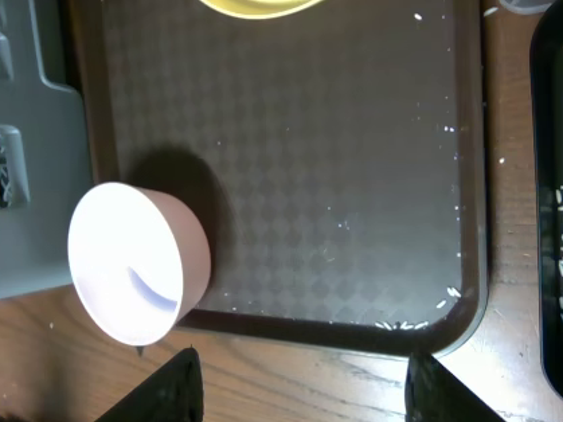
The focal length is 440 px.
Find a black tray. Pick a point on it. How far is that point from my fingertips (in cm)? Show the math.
Where the fingertips would meet: at (297, 386), depth ≈ 9.5 cm
Black tray: at (294, 118), depth ≈ 28.2 cm
Forward = object depth - fingertip depth = 28.2 - 9.5 = 18.7 cm
Right of the fingertips ≈ -0.2 cm
Down from the fingertips ≈ -10.5 cm
Straight-line distance = sqrt(forward^2 + right^2 + down^2) = sqrt(18.7^2 + (-0.2)^2 + (-10.5)^2) = 21.4 cm
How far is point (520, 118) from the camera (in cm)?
22.2
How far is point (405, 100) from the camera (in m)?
0.248
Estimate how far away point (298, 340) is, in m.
0.303
